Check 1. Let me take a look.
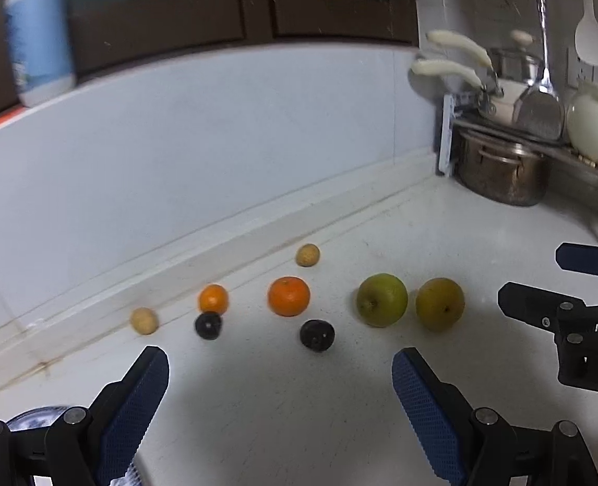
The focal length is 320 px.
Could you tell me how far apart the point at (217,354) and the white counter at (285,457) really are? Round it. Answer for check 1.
~12 cm
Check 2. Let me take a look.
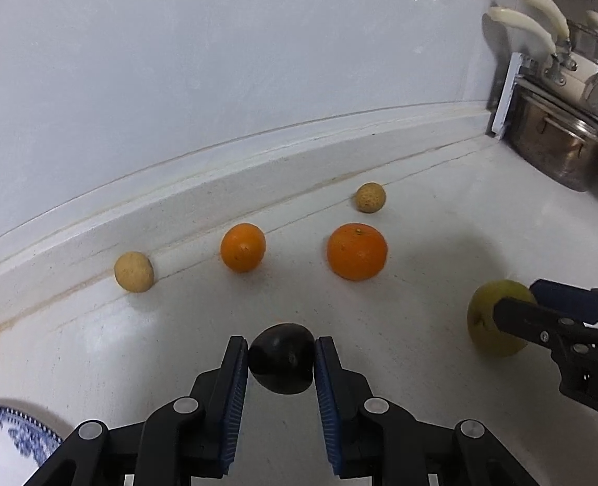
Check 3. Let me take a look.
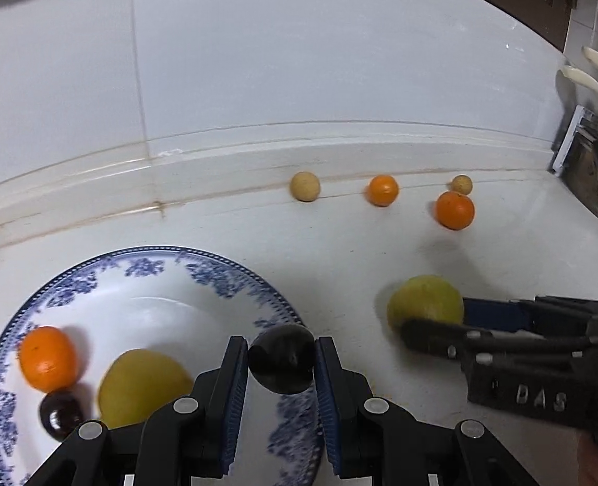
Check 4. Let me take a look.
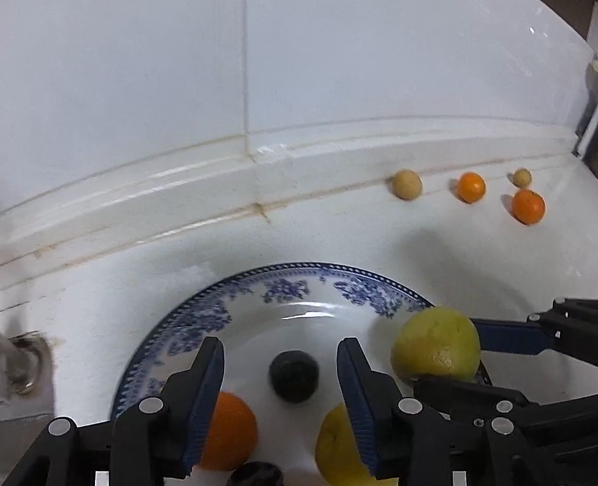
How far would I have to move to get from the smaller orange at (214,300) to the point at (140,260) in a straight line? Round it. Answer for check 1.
~9 cm
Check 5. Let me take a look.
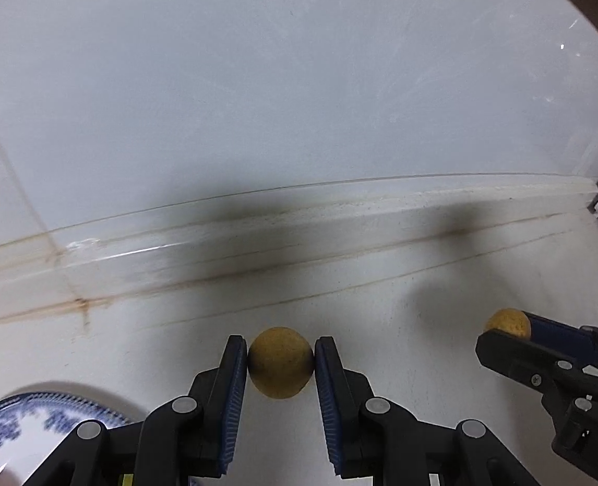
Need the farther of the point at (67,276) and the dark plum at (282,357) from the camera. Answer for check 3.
the point at (67,276)
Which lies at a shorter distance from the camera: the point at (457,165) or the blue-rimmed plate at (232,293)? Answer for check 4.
the blue-rimmed plate at (232,293)
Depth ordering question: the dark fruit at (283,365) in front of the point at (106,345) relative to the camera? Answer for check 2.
yes
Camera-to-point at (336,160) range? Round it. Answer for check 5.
~19 cm
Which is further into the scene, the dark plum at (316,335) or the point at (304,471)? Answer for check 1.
the dark plum at (316,335)
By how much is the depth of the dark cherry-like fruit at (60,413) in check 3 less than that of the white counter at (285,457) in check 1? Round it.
8 cm
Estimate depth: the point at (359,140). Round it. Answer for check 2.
~30 cm
